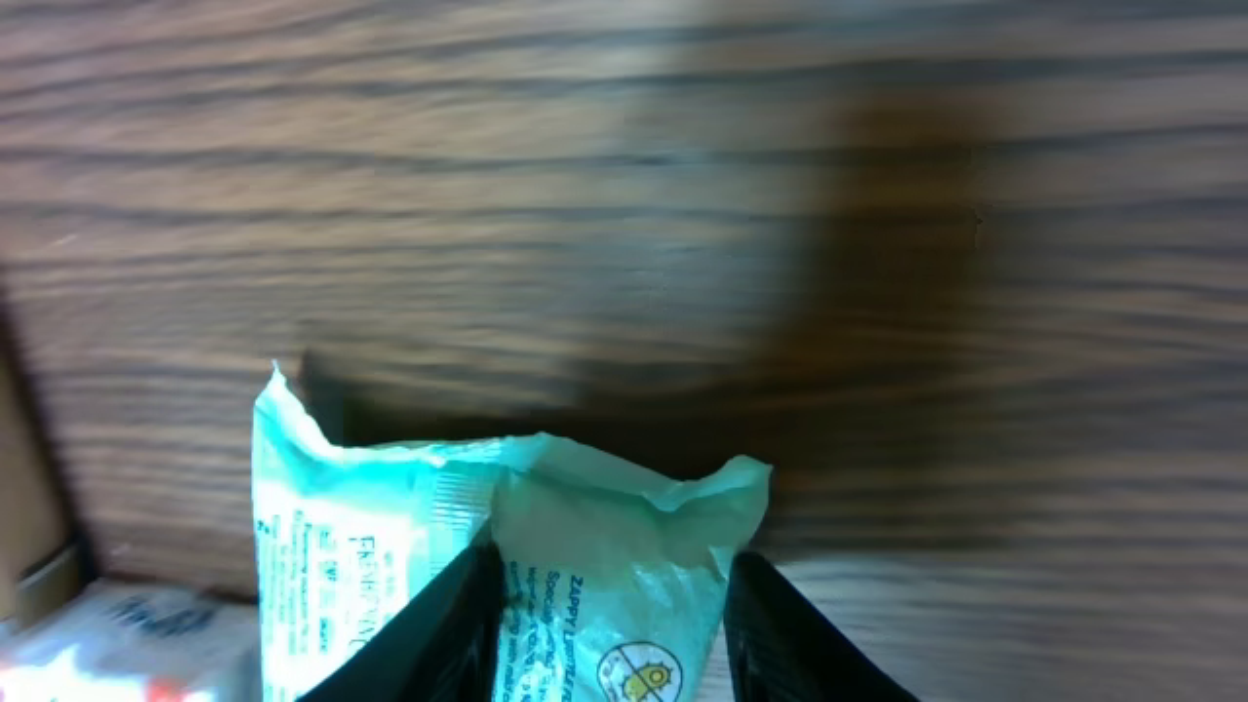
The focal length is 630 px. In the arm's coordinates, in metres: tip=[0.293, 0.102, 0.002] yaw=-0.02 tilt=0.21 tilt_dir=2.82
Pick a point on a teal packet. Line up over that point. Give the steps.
Teal packet: at (621, 537)
Spot straight below the gripper: (617, 580)
Offset right in the image ≈ 0.002 m
Offset up in the image ≈ 0.011 m
Image right, in the arm's axes = (cos(yaw), sin(yaw)) = (cos(-0.02), sin(-0.02)) = (1.000, -0.020)
Image up, in the arm's axes = (-sin(yaw), cos(yaw)) = (0.020, 1.000)
Move = offset right × image right + offset up × image up = 0.002 × (1.000, -0.020) + 0.011 × (0.020, 1.000) = (0.002, 0.011) m
New position = tip + move = (0.293, 0.102) + (0.002, 0.011) = (0.295, 0.113) m
Distance to move = √(0.002² + 0.011²) = 0.011 m
Already lined up (within 0.02 m)? 0.011 < 0.02, so yes
